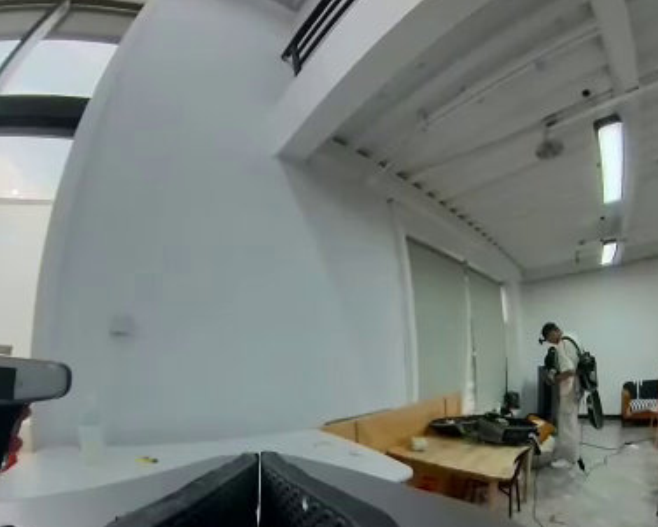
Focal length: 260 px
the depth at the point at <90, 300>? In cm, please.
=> 79.1 centimeters
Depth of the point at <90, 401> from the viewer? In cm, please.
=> 65.4 centimeters
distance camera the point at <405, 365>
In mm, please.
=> 2009 millimeters
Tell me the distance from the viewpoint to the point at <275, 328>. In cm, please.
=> 132.8 centimeters
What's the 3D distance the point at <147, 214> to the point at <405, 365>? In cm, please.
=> 201.3 centimeters
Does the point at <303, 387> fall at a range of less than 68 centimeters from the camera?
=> no
